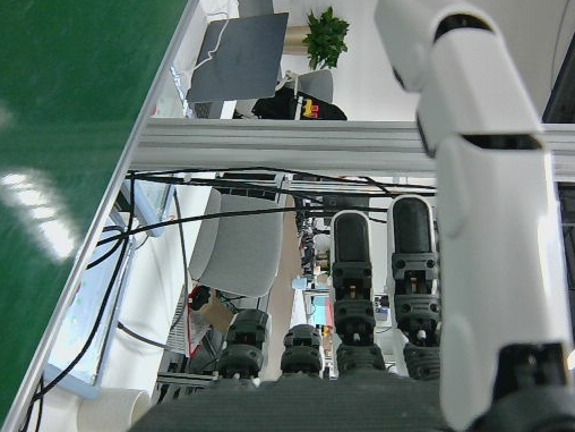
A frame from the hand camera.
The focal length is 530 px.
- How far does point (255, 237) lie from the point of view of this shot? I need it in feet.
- 6.0 ft
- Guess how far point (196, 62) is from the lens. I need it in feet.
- 4.3 ft
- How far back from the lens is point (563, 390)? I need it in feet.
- 0.3 ft
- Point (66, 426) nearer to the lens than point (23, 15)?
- Nope
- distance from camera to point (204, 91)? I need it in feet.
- 4.1 ft
